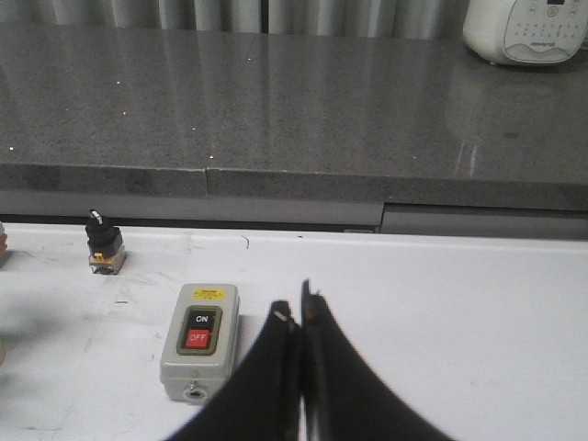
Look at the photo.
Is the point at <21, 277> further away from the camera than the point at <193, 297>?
Yes
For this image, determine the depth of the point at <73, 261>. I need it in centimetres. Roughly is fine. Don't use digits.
Fifty-four centimetres
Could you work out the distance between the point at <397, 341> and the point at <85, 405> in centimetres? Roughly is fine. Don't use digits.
Thirty centimetres
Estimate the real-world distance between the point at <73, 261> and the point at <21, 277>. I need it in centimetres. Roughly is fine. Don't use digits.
Six centimetres
